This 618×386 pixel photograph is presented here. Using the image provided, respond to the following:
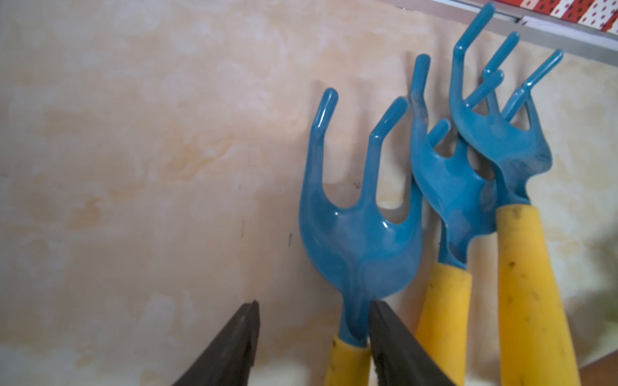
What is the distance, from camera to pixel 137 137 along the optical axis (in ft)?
0.37

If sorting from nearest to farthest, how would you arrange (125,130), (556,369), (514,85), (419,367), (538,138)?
(419,367) → (556,369) → (125,130) → (538,138) → (514,85)

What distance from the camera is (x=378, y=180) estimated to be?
129mm

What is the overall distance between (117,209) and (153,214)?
0.055ft

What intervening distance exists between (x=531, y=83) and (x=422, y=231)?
0.14 m

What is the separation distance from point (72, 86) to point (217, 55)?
0.246 ft

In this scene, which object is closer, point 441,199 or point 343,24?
point 441,199

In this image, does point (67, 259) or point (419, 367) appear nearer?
point (419, 367)

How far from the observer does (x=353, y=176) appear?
0.416ft

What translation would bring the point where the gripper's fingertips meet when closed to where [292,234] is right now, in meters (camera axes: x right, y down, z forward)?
(-0.011, -0.029, 0.020)

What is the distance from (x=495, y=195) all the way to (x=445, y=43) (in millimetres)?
110

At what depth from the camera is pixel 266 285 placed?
0.356 ft

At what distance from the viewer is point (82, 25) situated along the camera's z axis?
0.396 ft

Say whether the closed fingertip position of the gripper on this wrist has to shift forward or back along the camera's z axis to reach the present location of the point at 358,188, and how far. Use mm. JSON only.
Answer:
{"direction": "forward", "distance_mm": 30}

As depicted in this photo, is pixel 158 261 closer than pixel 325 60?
Yes

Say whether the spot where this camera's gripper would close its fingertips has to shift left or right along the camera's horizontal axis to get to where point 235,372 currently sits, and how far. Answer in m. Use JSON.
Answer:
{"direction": "left", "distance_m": 0.027}

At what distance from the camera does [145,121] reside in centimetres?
11.6

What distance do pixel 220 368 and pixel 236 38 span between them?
0.507ft

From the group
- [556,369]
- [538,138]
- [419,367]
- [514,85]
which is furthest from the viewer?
[514,85]

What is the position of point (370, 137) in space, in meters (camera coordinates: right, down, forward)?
(0.035, -0.030, 0.130)

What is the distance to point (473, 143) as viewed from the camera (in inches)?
4.97

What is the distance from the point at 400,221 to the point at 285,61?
0.375ft

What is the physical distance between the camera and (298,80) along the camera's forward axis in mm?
134

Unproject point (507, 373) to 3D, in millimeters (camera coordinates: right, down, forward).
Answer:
(84, 74, 93)

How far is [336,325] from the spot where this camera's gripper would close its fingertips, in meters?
0.02

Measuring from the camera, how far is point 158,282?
0.10 metres

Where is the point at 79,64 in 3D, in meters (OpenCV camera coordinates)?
(-0.125, -0.064, 0.116)
